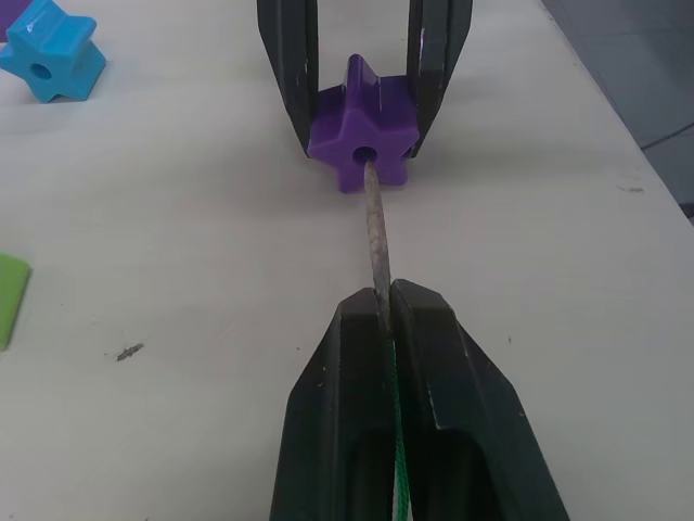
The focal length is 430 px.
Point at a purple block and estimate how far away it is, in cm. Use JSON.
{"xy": [364, 122], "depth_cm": 12.0}
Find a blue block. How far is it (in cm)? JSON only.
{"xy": [51, 53], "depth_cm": 16.8}
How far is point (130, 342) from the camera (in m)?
0.120
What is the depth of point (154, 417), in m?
0.108
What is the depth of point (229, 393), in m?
0.109
